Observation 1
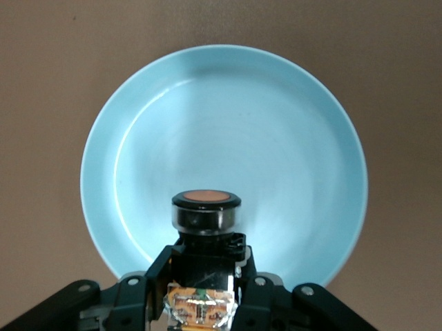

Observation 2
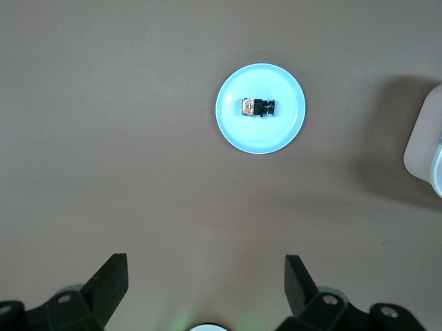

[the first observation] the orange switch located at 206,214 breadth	30 mm
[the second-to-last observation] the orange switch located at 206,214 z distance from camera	123 mm
